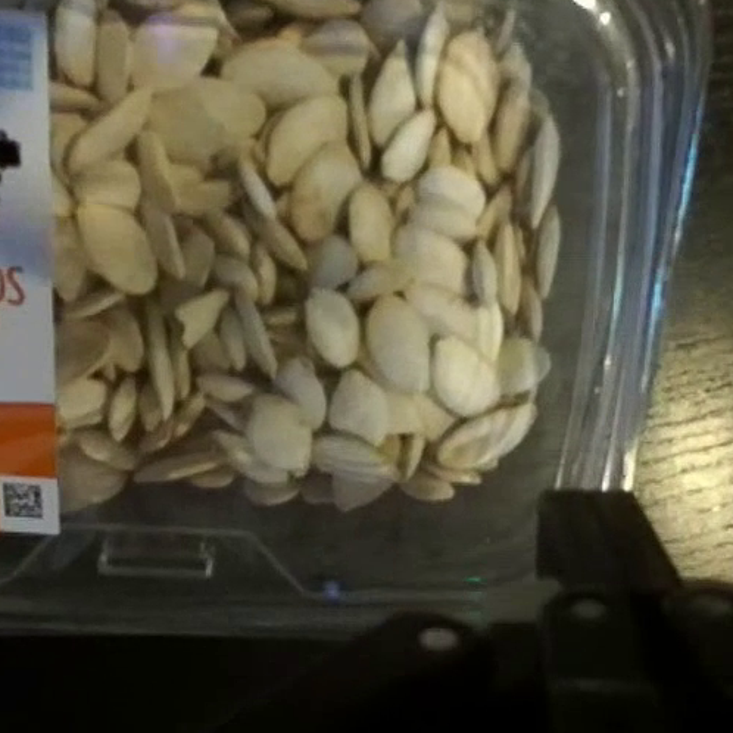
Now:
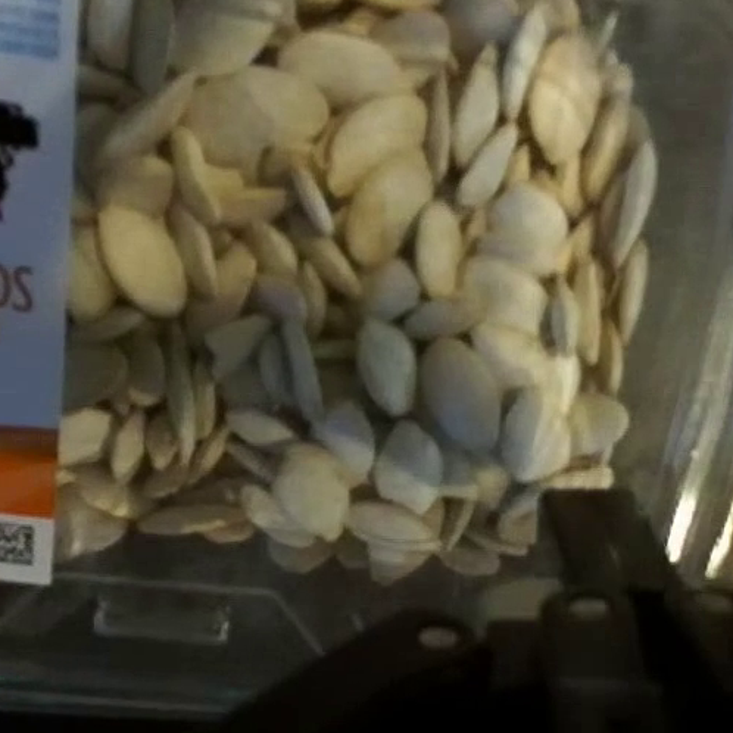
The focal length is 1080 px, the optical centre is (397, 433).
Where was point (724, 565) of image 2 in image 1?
hidden
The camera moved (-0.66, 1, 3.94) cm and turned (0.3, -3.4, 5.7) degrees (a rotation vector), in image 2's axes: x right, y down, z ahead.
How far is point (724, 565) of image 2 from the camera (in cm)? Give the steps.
In image 1: hidden, so can't triangulate
Depth ≈ 25.7 cm
